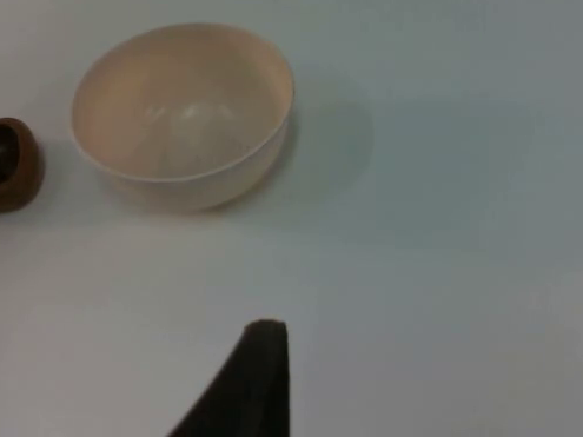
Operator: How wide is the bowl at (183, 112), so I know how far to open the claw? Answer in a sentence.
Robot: The width of the bowl at (183, 112) is 14.0 cm.
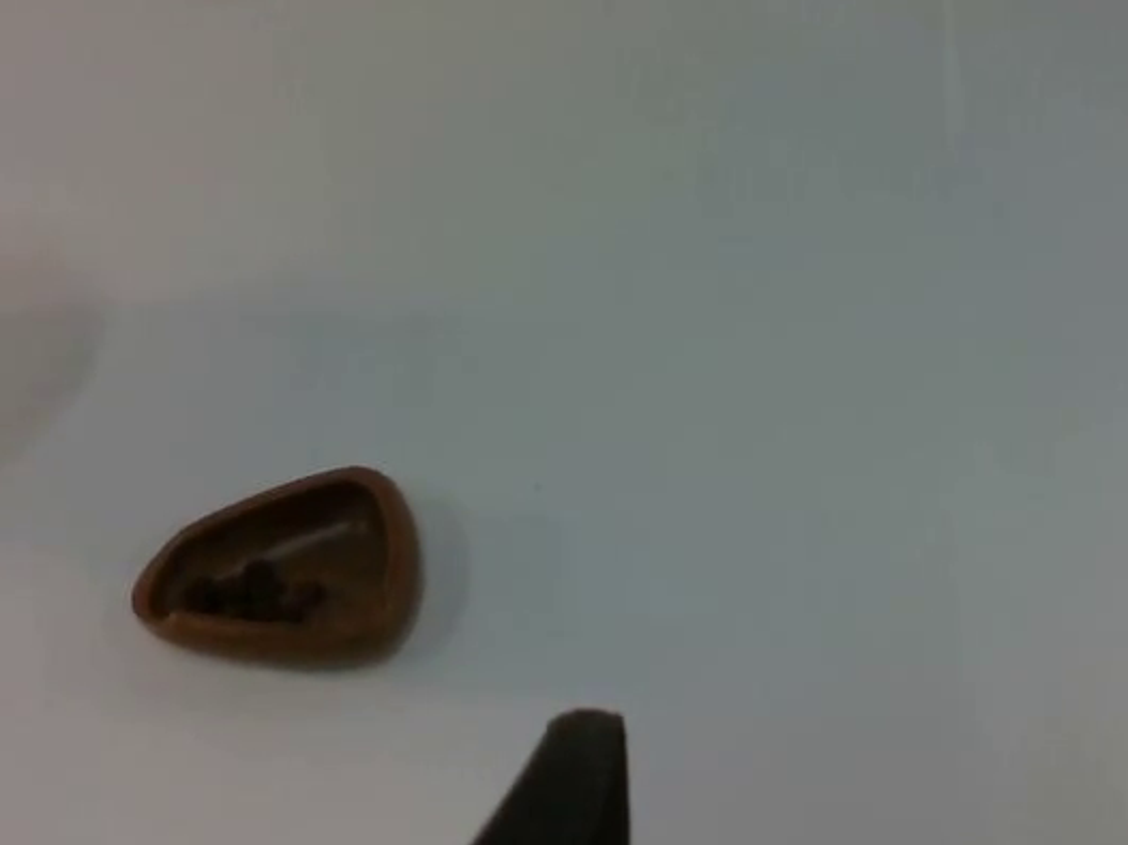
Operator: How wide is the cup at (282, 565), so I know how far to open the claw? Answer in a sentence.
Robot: The width of the cup at (282, 565) is 6.2 cm.
